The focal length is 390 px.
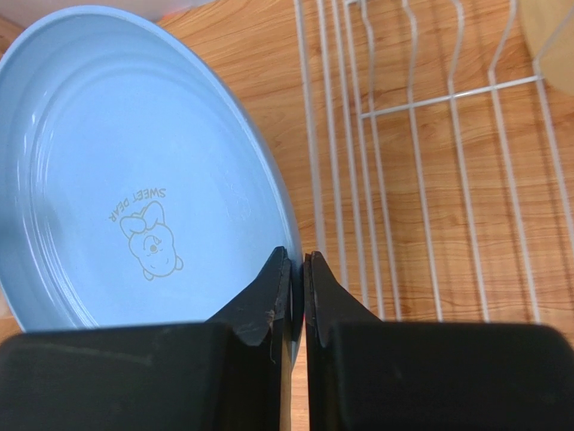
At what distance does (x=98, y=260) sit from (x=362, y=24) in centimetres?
28.8

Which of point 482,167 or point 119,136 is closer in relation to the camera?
point 119,136

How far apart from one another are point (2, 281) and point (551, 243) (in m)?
0.359

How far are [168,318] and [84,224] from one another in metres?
0.074

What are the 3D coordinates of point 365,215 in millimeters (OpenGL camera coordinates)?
(66, 0, -323)

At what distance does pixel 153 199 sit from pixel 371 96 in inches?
8.41

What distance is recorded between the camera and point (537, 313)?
0.267 metres

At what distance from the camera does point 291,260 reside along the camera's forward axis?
129 mm

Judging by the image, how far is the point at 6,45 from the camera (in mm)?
422

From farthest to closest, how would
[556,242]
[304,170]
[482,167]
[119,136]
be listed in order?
1. [304,170]
2. [482,167]
3. [556,242]
4. [119,136]

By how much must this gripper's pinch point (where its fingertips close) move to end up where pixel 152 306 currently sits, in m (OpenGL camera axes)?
(-0.079, -0.033, -0.065)

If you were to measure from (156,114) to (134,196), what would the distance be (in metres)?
0.048

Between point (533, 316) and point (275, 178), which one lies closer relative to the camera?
point (275, 178)

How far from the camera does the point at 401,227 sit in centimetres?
31.0

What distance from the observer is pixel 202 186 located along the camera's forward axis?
18.3 centimetres

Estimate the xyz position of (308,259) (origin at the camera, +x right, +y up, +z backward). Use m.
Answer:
(0.008, -0.015, -0.131)

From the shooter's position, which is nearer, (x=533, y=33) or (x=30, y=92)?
(x=30, y=92)

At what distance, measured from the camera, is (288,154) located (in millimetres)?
357

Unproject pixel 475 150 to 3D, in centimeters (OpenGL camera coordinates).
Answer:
(14.8, 5.1, -29.4)

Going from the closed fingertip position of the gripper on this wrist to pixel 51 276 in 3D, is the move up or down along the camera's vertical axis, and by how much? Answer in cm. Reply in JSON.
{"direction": "down", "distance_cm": 2.0}

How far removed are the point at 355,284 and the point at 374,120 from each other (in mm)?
139

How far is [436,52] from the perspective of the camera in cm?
31.3

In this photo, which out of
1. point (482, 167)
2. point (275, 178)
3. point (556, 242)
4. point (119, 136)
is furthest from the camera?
point (482, 167)

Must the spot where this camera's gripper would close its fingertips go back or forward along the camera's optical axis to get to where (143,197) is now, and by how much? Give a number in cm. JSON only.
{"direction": "forward", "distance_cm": 5.6}

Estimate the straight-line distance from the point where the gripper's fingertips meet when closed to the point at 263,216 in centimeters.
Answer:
2.5

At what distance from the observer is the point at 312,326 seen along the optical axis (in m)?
0.080

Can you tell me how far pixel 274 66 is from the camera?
0.372 metres
